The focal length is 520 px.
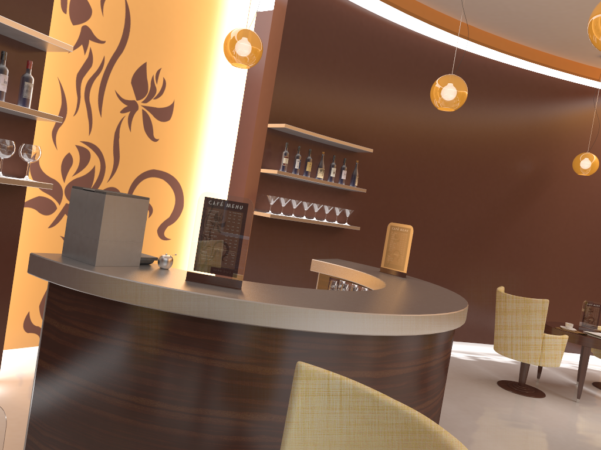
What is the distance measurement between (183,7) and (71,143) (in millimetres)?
1760

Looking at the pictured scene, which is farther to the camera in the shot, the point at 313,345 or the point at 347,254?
the point at 347,254

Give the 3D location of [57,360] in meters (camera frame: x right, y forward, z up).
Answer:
(-1.10, 2.35, -0.61)

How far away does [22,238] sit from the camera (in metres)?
4.17

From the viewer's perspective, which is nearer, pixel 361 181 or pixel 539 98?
pixel 361 181

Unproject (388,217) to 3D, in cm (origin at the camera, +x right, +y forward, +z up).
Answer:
(106, 627, 9)

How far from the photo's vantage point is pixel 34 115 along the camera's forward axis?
3.08 meters

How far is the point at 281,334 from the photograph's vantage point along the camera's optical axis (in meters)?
2.21

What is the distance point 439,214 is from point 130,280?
5102mm

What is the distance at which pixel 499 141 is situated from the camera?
683 centimetres

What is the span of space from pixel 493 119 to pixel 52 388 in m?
6.11

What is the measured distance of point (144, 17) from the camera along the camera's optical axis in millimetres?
4725

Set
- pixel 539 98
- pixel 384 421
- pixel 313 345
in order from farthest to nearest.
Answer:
pixel 539 98
pixel 313 345
pixel 384 421

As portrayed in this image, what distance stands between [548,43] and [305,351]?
585cm

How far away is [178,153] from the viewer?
207 inches

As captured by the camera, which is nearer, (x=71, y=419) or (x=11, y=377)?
(x=71, y=419)

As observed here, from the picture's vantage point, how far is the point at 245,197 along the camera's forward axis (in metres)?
5.24

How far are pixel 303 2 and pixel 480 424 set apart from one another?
13.9 feet

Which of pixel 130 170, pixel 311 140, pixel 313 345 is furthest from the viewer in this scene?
pixel 311 140

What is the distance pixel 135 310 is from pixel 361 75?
172 inches

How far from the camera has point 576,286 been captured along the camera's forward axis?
731cm

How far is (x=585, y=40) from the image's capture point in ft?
20.1

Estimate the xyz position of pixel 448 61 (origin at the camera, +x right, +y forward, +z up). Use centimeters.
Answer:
(183, 644, 203)
